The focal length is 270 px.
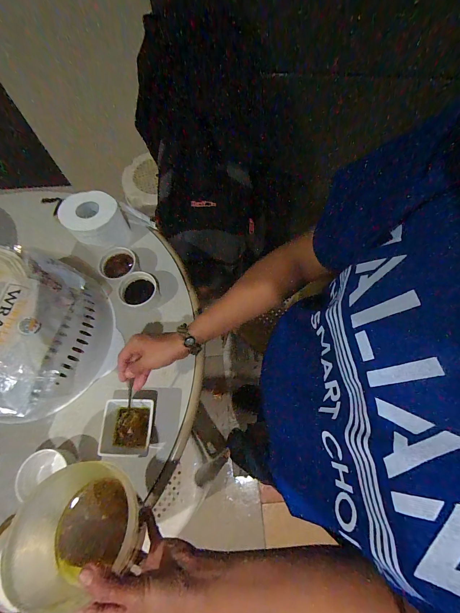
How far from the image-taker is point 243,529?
1006 mm

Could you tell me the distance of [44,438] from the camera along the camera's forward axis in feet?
1.552

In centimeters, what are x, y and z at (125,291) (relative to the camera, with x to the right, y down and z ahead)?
(-21.1, -3.0, 54.2)

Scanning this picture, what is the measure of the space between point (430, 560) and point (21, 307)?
499 millimetres

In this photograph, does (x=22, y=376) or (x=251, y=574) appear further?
(x=22, y=376)

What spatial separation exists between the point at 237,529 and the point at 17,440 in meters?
0.898

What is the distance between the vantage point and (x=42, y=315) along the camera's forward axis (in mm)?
399

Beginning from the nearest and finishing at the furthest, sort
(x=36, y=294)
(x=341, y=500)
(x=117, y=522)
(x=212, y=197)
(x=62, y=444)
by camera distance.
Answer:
(x=341, y=500)
(x=117, y=522)
(x=36, y=294)
(x=62, y=444)
(x=212, y=197)

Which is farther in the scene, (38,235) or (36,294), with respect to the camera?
(38,235)

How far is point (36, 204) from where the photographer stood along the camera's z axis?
0.653 metres

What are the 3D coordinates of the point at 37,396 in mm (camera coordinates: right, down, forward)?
(-272, 128, 378)

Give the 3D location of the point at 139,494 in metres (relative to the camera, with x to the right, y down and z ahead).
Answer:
(-0.149, 0.311, 0.444)

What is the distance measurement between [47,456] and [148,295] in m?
0.327

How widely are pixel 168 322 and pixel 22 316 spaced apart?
242mm

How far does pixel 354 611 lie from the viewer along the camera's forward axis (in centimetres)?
24.0

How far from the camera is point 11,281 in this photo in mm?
401

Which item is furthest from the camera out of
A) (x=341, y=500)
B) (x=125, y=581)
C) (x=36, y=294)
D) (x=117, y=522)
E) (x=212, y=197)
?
(x=212, y=197)

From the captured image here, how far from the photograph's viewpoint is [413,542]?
0.499ft

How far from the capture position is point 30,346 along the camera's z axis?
0.381 meters

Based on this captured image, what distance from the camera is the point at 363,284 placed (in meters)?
0.212

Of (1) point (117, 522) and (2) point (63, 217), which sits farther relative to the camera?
(2) point (63, 217)

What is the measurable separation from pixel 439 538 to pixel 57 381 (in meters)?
0.499

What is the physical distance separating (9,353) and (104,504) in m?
0.243
